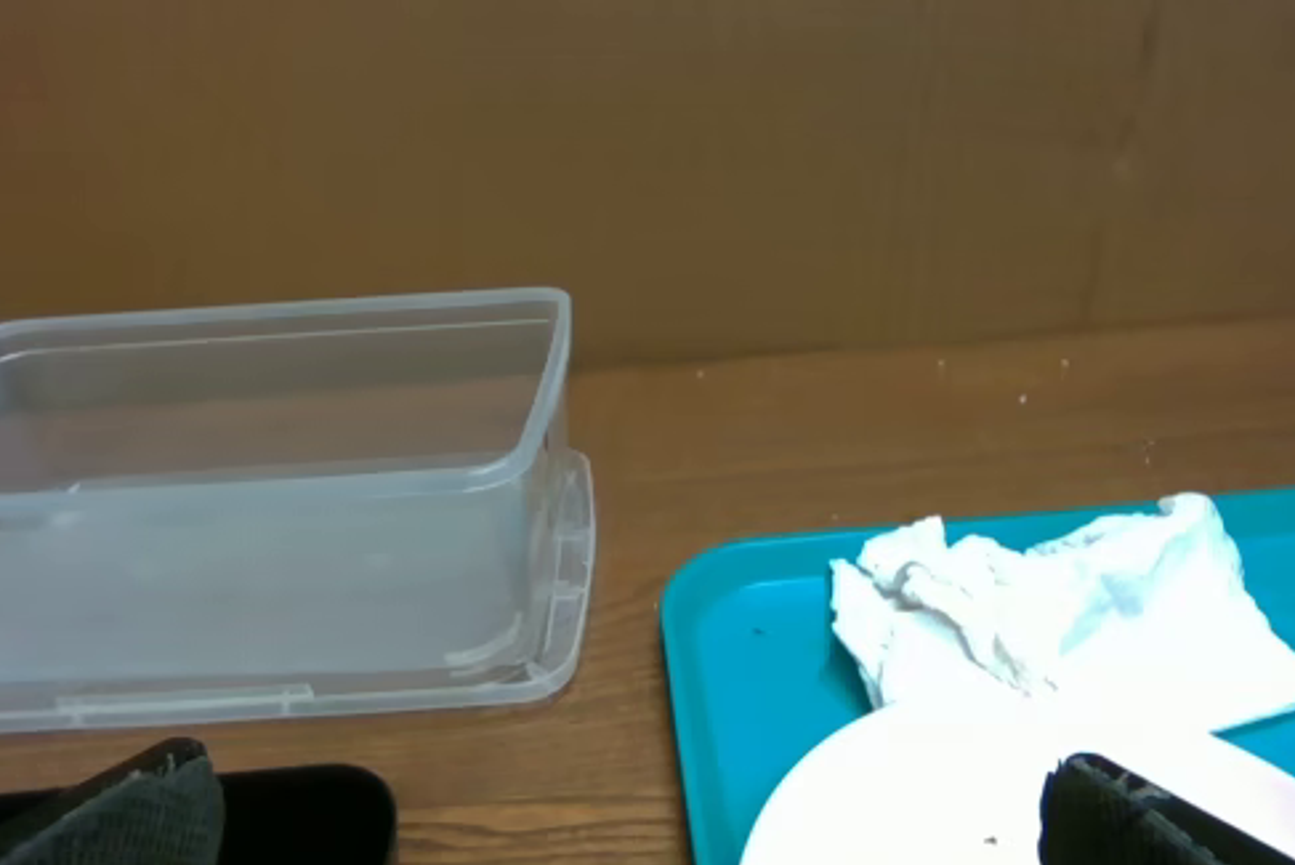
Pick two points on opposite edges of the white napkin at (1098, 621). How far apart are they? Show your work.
True size ≈ 15.4 cm
Opposite edges: (846, 645), (1256, 607)
Apparent size = √((1256 − 846)² + (645 − 607)²) = 412 px
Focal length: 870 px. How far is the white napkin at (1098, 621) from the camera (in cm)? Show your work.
Distance = focal length × true size ÷ apparent size = 870 × 15.4 ÷ 412 = 32.5 cm
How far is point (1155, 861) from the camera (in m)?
0.076
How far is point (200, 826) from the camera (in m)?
0.092
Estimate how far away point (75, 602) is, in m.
0.323
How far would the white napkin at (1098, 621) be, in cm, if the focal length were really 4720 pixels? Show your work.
Distance = focal length × true size ÷ apparent size = 4720 × 15.4 ÷ 412 = 176.4 cm
